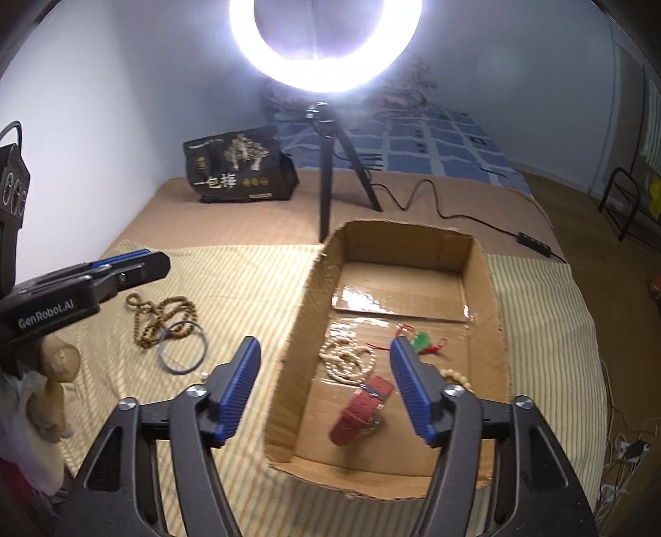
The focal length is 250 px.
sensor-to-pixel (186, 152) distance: 437 millimetres
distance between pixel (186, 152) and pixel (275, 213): 256 millimetres
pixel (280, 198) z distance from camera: 468 millimetres
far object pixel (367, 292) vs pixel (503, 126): pixel (503, 126)
